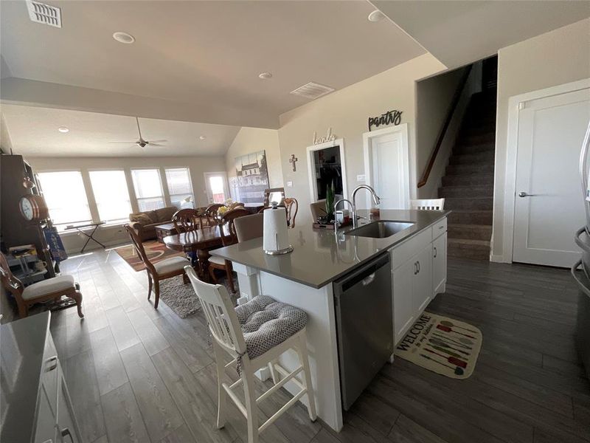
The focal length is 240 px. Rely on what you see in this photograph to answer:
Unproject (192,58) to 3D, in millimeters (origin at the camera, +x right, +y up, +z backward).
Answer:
(-1238, 1970, -2906)

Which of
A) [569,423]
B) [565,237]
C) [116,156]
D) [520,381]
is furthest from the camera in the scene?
[116,156]

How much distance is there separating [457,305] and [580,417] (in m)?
1.07

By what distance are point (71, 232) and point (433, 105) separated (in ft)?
29.8

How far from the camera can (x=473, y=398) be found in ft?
4.49

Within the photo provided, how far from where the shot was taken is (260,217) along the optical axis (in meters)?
2.58

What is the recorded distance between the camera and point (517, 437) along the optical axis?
115 cm

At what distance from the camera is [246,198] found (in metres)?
8.76

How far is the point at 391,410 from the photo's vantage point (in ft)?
4.41

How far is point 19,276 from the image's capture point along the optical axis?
3.14m

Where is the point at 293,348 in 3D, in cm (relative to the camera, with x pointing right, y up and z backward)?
(-1, -72, -137)

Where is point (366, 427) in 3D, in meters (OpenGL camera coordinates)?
(0.38, -1.09, -1.27)

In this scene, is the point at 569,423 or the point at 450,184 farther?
the point at 450,184

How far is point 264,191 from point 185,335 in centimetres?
593

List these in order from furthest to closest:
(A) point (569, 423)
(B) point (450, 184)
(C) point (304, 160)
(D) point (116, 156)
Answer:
(D) point (116, 156)
(C) point (304, 160)
(B) point (450, 184)
(A) point (569, 423)

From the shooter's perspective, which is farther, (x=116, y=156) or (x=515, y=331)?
(x=116, y=156)

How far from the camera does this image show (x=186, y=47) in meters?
2.68

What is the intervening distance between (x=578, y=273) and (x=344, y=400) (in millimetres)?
1578

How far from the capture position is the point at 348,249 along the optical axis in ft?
4.91

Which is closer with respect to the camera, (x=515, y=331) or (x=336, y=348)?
(x=336, y=348)

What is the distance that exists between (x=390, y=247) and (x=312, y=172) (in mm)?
4071

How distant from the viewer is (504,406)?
4.27ft

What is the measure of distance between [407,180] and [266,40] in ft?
9.25
